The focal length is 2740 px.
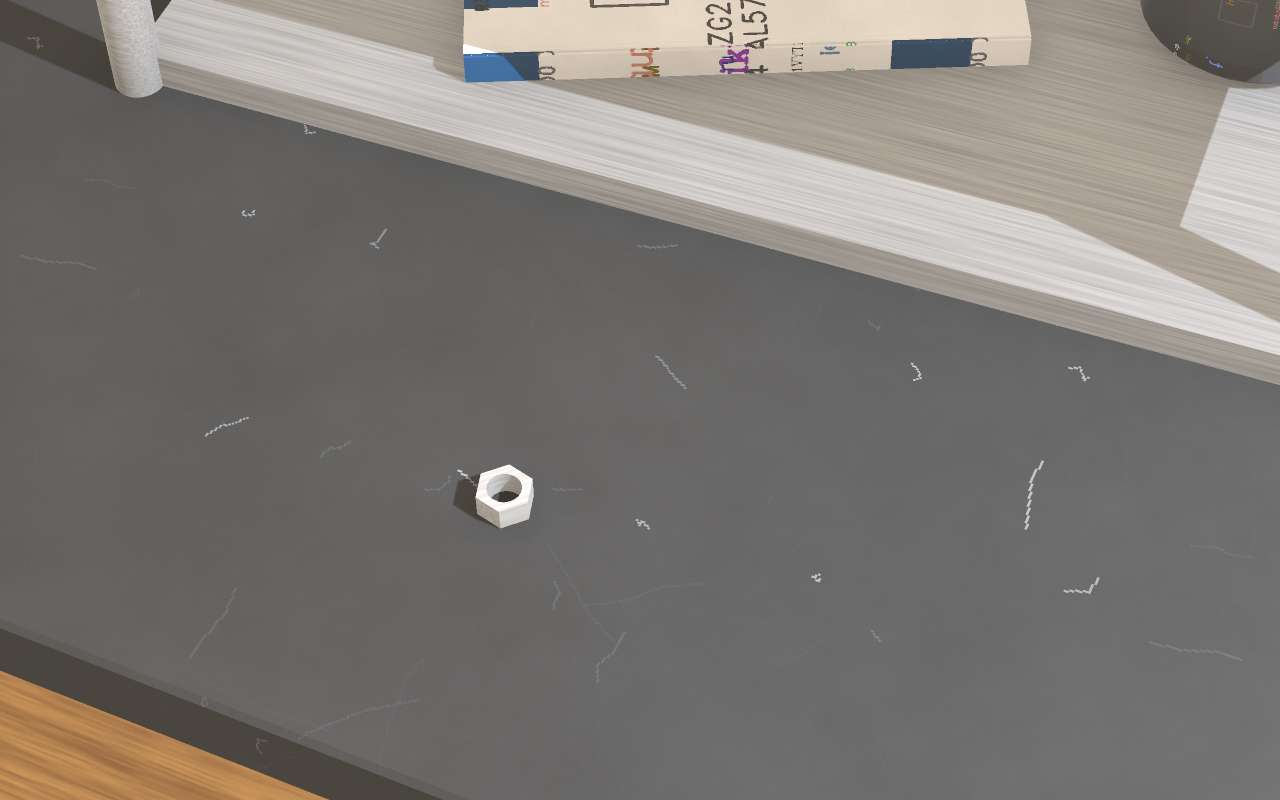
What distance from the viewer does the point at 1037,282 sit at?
0.88 metres

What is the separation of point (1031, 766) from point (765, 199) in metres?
0.22

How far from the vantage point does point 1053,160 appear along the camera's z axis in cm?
91.1

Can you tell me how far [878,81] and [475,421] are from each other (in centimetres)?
19.2

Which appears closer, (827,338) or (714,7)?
(827,338)

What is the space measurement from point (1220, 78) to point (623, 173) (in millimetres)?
208

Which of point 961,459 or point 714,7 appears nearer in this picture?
point 961,459

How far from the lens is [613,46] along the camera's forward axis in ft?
3.06

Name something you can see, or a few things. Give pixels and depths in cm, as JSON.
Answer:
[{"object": "nut", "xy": [500, 484], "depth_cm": 83.9}]

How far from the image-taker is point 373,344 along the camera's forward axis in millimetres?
881

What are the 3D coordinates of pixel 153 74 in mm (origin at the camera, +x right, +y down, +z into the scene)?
(-169, -113, 952)

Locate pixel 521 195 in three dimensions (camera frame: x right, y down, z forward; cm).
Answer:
(-4.0, -6.9, 92.3)

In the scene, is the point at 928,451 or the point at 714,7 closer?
the point at 928,451

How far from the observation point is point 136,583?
2.697ft

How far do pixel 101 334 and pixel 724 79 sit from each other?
0.23 metres

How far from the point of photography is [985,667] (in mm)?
798

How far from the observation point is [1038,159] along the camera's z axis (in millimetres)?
911

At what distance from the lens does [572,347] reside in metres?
0.88
